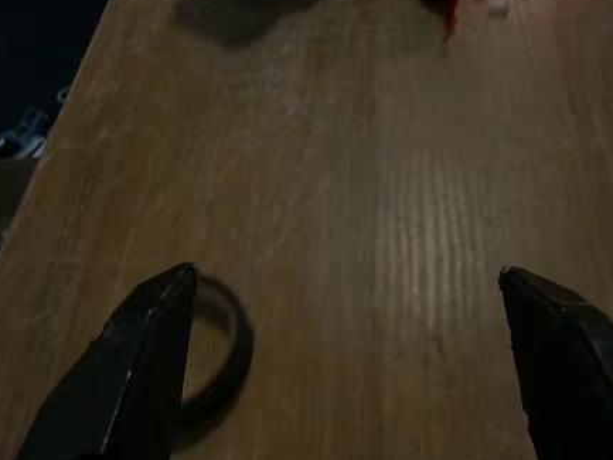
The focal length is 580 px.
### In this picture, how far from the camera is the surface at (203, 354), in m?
about 0.18 m

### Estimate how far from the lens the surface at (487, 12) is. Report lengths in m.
about 0.24 m

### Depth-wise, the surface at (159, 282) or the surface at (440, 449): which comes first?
the surface at (159, 282)

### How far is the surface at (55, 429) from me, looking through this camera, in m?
about 0.07 m

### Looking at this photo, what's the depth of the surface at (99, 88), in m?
about 0.26 m

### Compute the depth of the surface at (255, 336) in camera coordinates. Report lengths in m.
about 0.18 m

